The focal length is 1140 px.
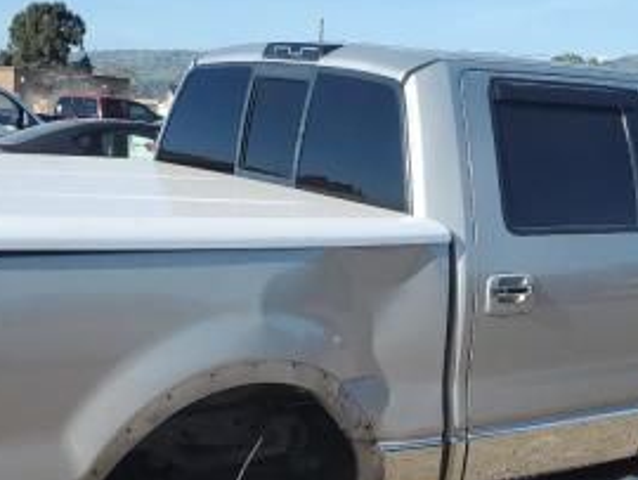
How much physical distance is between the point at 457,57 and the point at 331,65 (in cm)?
49

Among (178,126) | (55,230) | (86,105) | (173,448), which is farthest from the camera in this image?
(86,105)

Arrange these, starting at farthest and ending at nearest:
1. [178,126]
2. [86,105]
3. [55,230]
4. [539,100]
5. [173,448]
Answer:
[86,105]
[178,126]
[539,100]
[173,448]
[55,230]

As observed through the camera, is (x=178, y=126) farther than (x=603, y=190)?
Yes

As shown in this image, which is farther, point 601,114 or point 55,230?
point 601,114

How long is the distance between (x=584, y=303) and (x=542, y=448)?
1.83ft

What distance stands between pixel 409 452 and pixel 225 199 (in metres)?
1.05

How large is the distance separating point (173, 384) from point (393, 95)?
141cm

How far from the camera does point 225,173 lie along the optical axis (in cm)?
489

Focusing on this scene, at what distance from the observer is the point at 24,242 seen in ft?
9.47

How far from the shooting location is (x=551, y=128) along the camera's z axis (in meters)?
4.29

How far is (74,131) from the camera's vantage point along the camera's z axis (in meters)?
11.6

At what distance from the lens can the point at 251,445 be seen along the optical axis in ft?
12.2

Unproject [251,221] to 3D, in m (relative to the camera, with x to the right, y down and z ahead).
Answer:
(-0.20, -0.05, 3.43)

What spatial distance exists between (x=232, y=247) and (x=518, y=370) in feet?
4.21

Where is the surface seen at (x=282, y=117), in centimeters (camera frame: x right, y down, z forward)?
(-15, -49, 465)

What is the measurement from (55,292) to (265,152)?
6.18 ft

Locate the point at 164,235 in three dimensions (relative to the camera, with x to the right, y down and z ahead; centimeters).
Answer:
(-43, -1, 314)

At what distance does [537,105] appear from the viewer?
426cm

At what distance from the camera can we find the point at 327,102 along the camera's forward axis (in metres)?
4.39

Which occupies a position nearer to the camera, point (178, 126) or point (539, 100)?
point (539, 100)

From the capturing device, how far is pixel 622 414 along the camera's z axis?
4.45 meters

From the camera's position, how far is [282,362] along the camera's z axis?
3.42 m
